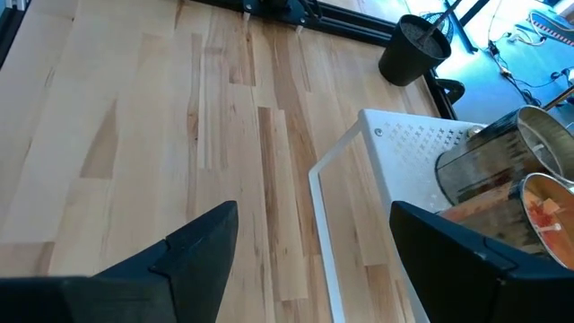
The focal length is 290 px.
The real-world distance between point (82,239) and point (106,189) is approximately 57 millimetres.
Point (106,189) is at a depth of 326 millimetres.
Taking depth into account, point (343,220) and point (235,274) are 170 millimetres apart.
Weighing point (152,250) against point (435,85) for camera distance, the nearer is point (152,250).
The camera is separated from point (220,14) by 528 millimetres.
The actual distance between point (152,250) and point (220,14) is close to 553 millimetres.
The image puts point (343,220) at a depth of 419 millimetres.
Along the camera's viewing axis, point (82,239) is 296 millimetres out.
